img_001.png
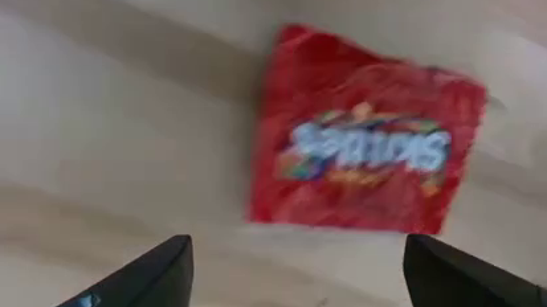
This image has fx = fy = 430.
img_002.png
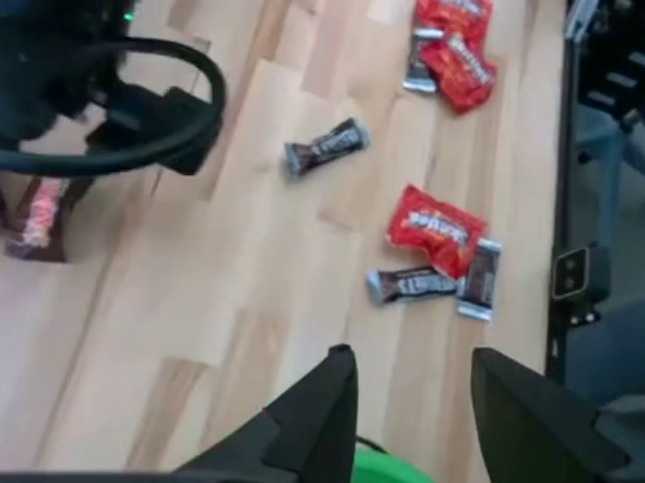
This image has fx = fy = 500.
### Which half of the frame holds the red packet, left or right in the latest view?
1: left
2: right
2: right

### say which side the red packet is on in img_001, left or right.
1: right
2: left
1: right

